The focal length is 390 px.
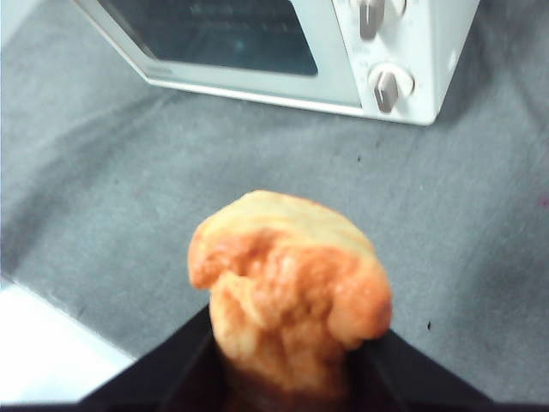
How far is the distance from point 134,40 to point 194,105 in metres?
0.096

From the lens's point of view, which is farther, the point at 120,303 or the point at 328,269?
the point at 120,303

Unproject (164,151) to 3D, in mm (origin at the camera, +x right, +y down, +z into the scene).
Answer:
(-144, -66, 476)

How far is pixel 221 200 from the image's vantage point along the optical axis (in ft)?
1.360

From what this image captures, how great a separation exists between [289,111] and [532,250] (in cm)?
26.7

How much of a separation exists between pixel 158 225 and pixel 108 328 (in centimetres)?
11.5

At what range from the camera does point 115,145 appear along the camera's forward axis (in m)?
0.513

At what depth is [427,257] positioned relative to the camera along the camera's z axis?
0.317 metres

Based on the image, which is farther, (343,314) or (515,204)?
(515,204)

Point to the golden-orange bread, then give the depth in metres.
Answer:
(287, 284), 0.075 metres

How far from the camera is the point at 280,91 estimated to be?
15.84 inches

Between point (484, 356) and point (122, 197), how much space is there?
40.4cm

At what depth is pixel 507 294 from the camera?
28.6 centimetres

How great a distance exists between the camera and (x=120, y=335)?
386mm

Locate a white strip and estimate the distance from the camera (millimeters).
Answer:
[43, 361], 404 millimeters

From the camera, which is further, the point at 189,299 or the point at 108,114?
the point at 108,114

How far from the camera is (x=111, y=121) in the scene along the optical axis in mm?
538

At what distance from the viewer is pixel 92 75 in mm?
601

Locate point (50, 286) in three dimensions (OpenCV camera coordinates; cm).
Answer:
(-26.5, 9.3, 44.6)

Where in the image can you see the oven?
[258,44]
